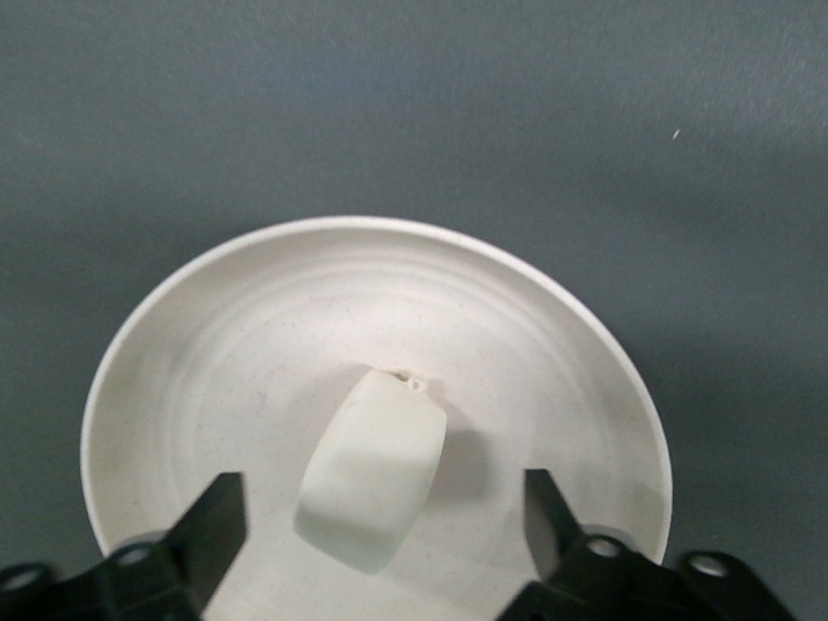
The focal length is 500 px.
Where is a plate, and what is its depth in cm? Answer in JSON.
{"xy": [228, 374], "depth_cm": 18.2}
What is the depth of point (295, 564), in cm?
20.2
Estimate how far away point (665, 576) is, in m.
0.10
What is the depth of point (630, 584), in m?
0.10
